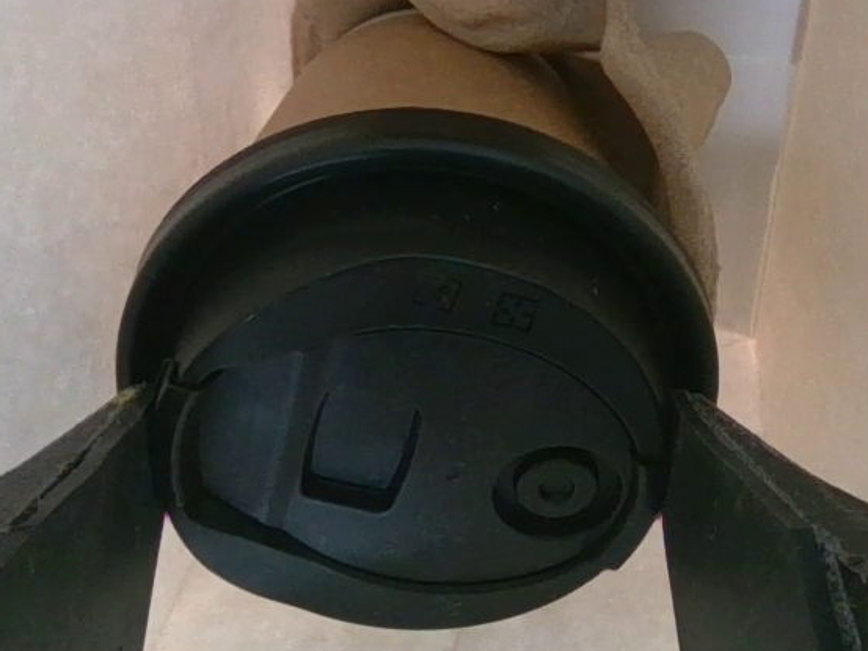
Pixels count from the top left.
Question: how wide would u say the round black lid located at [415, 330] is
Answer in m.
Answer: I'd put it at 0.077 meters.

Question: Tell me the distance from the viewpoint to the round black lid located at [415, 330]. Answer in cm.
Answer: Maybe 13.0 centimeters.

